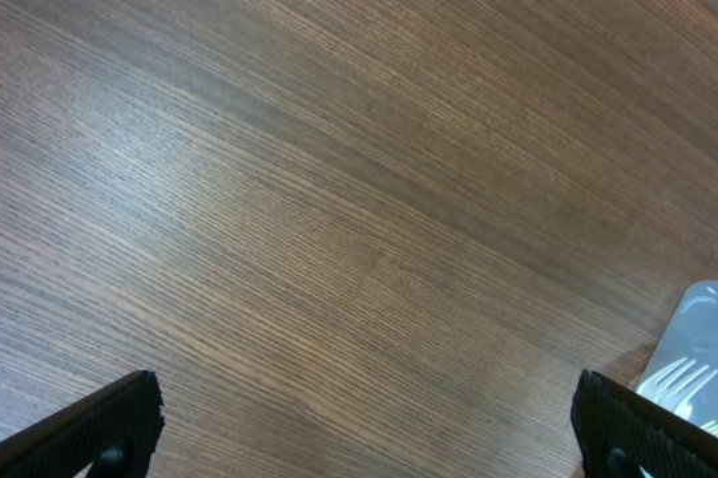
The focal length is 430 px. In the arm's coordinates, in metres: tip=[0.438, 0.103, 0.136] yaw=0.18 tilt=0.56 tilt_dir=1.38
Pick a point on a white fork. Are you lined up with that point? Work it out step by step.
White fork: pixel (668, 392)
Going straight down, the gripper lands at: (307, 317)
Offset right in the image ≈ 0.245 m
Offset up in the image ≈ -0.055 m
Image right, in the arm's axes = (cos(yaw), sin(yaw)) = (cos(0.18), sin(0.18)) = (0.984, 0.179)
Image up, in the arm's axes = (-sin(yaw), cos(yaw)) = (-0.179, 0.984)
Move = offset right · image right + offset up · image up = 0.245 · (0.984, 0.179) + (-0.055) · (-0.179, 0.984) = (0.251, -0.010) m
Goal = tip + move = (0.438, 0.103) + (0.251, -0.010) = (0.689, 0.093) m
Distance to move = √(0.251² + (-0.010)²) = 0.251 m
Lined up (within 0.02 m)? 0.251 ≥ 0.02, so no
